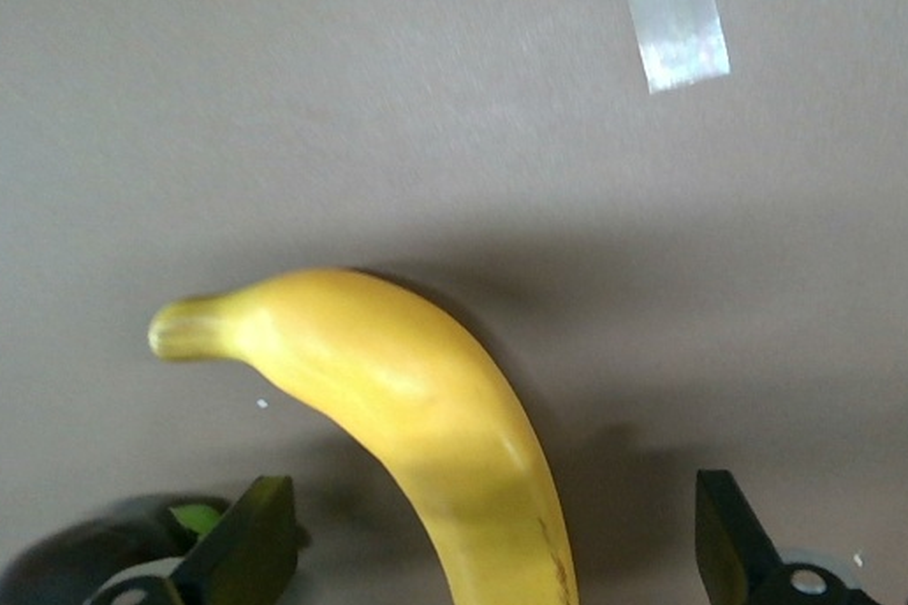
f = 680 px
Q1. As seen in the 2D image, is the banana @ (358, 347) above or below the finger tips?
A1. The banana @ (358, 347) appears above the finger tips in the 2D image.

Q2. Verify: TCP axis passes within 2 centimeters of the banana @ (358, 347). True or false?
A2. false

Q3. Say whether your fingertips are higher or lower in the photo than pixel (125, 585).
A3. In the photo, the fingertips appear higher than pixel (125, 585).

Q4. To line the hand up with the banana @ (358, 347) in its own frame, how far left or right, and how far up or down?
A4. You'd move 3.5 centimeters to the left and 3.3 centimeters up.

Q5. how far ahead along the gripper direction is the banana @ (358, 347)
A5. Close to 0.6 centimeters.

